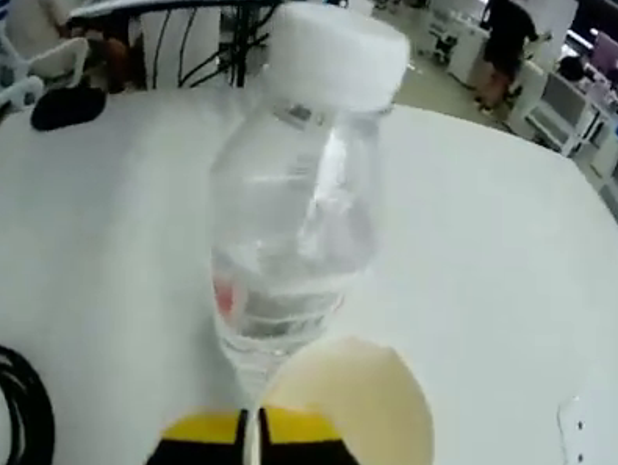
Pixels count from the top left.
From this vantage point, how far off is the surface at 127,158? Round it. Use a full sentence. Looking through the camera, the surface at 127,158 is about 27 cm away.
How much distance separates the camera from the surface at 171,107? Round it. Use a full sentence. The camera is separated from the surface at 171,107 by 34 cm.
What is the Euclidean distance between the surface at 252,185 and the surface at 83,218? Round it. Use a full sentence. The segment joining the surface at 252,185 and the surface at 83,218 has a length of 21 cm.
